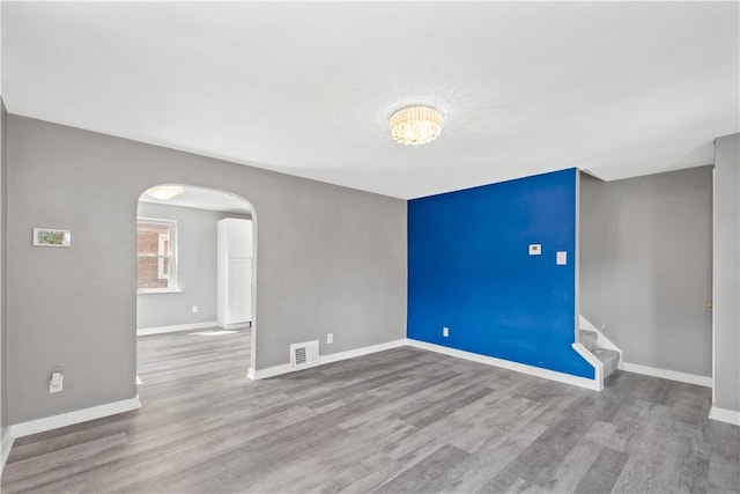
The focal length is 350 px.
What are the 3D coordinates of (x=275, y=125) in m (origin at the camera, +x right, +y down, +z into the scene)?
(-0.76, -0.97, 2.77)

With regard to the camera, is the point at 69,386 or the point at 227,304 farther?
the point at 227,304

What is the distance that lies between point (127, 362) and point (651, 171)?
19.6 feet

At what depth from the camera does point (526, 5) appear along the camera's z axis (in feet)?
4.79

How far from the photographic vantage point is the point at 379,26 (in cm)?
159

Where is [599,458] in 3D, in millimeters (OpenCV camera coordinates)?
(1591, 1467, 2393)

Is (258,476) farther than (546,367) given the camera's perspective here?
No

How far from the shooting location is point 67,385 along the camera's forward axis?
2.79 metres

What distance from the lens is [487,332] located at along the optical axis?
4746mm

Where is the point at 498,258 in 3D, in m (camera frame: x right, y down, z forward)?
(1.75, 0.16, 4.68)

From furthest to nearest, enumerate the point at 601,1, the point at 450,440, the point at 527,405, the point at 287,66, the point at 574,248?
the point at 574,248, the point at 527,405, the point at 450,440, the point at 287,66, the point at 601,1

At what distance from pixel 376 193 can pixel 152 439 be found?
4.03 m

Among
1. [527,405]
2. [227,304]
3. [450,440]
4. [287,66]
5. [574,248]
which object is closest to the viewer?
[287,66]

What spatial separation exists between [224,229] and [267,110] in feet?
16.7

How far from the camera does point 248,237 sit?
7.26 meters

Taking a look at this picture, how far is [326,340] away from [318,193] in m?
1.98

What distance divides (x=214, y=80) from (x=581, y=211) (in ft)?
15.9

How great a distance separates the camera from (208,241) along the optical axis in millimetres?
7168

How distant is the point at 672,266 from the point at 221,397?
5269 mm

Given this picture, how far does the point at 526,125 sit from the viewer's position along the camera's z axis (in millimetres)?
2721

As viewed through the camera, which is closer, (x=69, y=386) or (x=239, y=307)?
(x=69, y=386)

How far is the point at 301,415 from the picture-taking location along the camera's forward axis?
302 cm

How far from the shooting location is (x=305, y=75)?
2.02m
